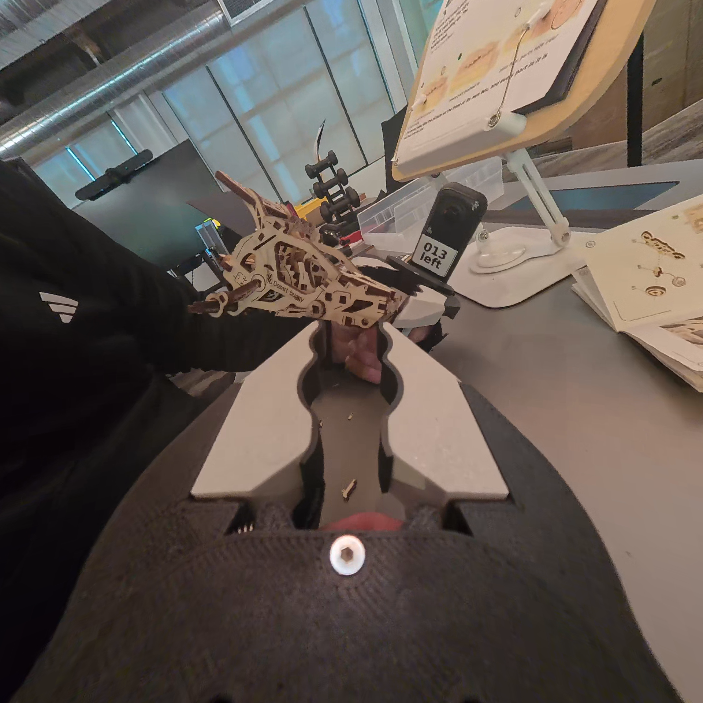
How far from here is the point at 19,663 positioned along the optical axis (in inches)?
8.00

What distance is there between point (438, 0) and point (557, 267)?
5754 millimetres

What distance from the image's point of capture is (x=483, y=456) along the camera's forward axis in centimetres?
7.1

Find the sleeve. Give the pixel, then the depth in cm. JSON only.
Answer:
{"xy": [114, 304], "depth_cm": 34.5}

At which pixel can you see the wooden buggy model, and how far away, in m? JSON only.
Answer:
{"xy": [304, 281], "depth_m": 0.165}

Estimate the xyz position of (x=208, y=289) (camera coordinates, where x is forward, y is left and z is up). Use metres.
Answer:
(3.680, 1.784, 0.779)

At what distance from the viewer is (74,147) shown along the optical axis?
12.295ft

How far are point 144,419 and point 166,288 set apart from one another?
0.616 ft

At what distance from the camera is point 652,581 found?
132 mm

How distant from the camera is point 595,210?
0.422 metres

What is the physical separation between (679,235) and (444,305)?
201mm

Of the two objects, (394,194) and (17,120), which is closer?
(394,194)

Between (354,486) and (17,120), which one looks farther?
(17,120)

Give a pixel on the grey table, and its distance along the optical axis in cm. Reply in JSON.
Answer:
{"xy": [532, 399], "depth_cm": 23.1}

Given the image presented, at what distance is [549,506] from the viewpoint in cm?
6.1

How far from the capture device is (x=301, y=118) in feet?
14.180

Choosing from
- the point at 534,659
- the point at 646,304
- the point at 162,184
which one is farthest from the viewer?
the point at 162,184

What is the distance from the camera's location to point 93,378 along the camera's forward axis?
11.29 inches

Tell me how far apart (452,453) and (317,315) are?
0.341 feet

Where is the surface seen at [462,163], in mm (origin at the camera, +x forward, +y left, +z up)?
(329, -124, 210)
